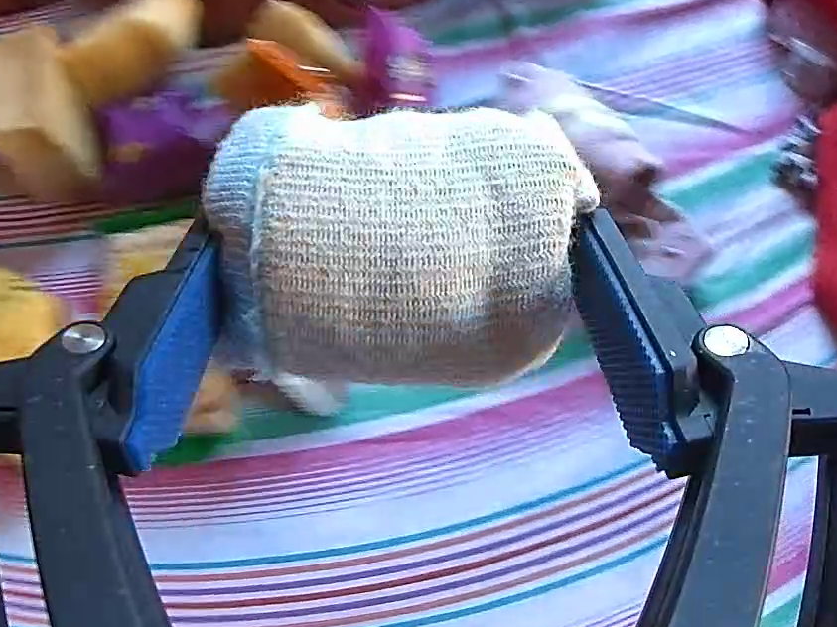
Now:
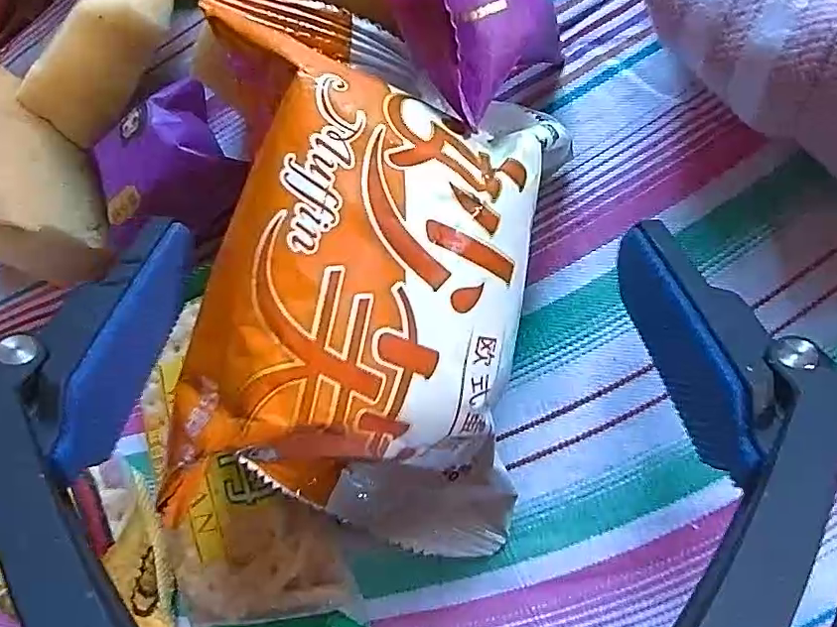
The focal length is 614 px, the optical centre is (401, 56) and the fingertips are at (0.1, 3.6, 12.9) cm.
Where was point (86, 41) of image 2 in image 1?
[124, 41]
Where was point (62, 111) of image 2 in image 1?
[90, 80]
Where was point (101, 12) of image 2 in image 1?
[142, 26]
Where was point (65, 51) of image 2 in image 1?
[105, 39]
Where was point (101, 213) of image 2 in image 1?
[101, 155]
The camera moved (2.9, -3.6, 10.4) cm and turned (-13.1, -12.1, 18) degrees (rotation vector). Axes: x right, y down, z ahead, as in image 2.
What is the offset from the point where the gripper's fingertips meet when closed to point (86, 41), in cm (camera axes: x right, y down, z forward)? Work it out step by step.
Match in image 1: (124, 41)
Lens distortion: large, but it mostly cancels out here
Without the rotation = (124, 41) rotated by (13.1, 12.1, -18) degrees = (251, -31)
Parallax in x = 251 - 86 = 165 px
Pixels from centre = 251 - 401 = -150 px
Depth = (focal length × move right - pixels from centre × move ahead) / parallax = (614 × 2.9 - (-150) × 10.4) / 165 = (1780.6 - (-1560)) / 165 = 3340.6 / 165 = 20.2 cm
Right of the camera ≈ -11.5 cm
Down from the camera ≈ -0.6 cm
Offset = (right, down, depth) - fingertips = (-11.5, -0.6, 20.2) - (0.1, 3.6, 12.9) = (-11.6, -4.2, 7.3) cm
Between the fingers? no
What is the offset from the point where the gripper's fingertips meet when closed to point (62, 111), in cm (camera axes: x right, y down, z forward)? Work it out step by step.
Match in image 1: (90, 80)
Lens distortion: large, but it mostly cancels out here
Without the rotation = (90, 80) rotated by (13.1, 12.1, -18) degrees = (237, 13)
Parallax in x = 237 - 62 = 175 px
Pixels from centre = 237 - 401 = -164 px
Depth = (focal length × move right - pixels from centre × move ahead) / parallax = (614 × 2.9 - (-164) × 10.4) / 175 = (1780.6 - (-1705.6)) / 175 = 3486.2 / 175 = 19.9 cm
Right of the camera ≈ -12.4 cm
Down from the camera ≈ 2.0 cm
Offset = (right, down, depth) - fingertips = (-12.4, 2.0, 19.9) - (0.1, 3.6, 12.9) = (-12.5, -1.6, 7.0) cm
Between the fingers? no
